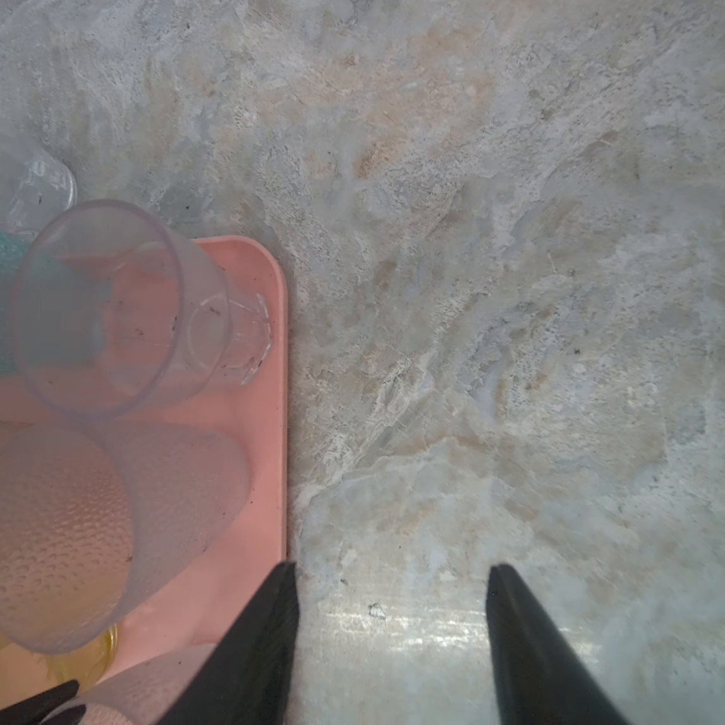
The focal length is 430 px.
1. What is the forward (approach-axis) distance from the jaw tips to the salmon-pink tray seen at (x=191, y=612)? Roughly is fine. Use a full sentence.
Projected onto the approach axis, the distance from the fingertips to the salmon-pink tray seen at (x=191, y=612) comes to 10 cm.
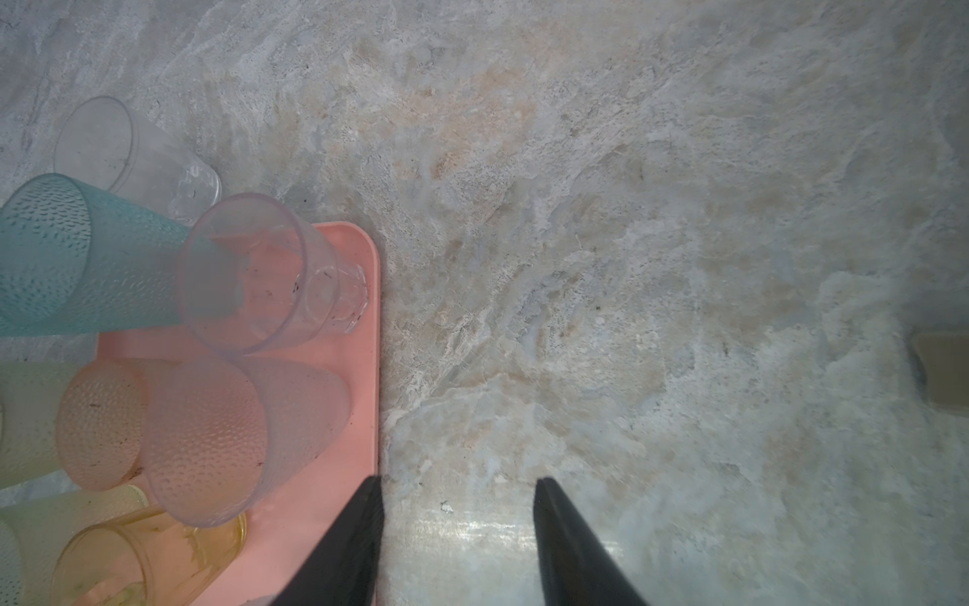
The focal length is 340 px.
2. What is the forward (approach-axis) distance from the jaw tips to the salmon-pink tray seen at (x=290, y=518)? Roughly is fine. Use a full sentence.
Projected onto the approach axis, the distance from the fingertips to the salmon-pink tray seen at (x=290, y=518) comes to 10 cm.
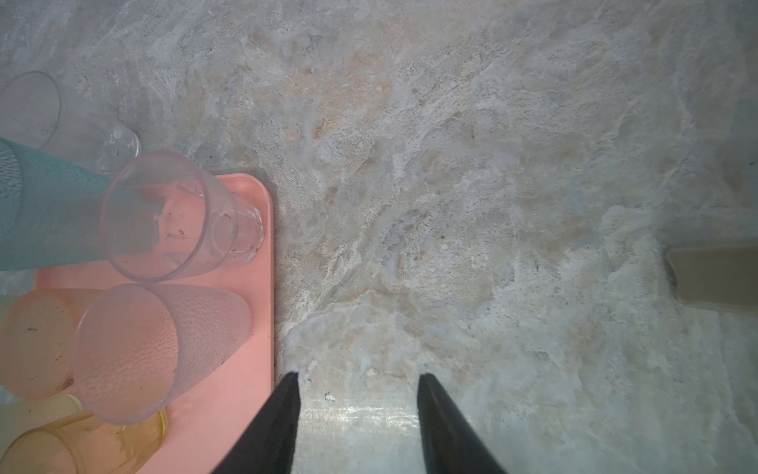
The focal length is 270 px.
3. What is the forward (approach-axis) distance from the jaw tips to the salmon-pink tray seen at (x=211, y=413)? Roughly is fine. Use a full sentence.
Projected onto the approach axis, the distance from the fingertips to the salmon-pink tray seen at (x=211, y=413) comes to 9 cm.
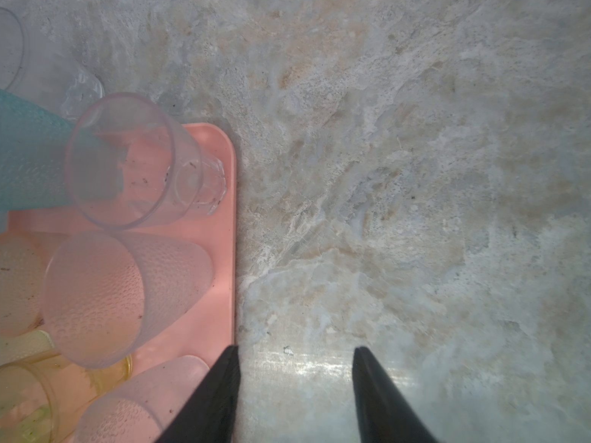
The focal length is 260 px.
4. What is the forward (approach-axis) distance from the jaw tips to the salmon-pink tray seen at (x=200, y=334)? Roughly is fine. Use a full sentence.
Projected onto the approach axis, the distance from the fingertips to the salmon-pink tray seen at (x=200, y=334) comes to 11 cm.
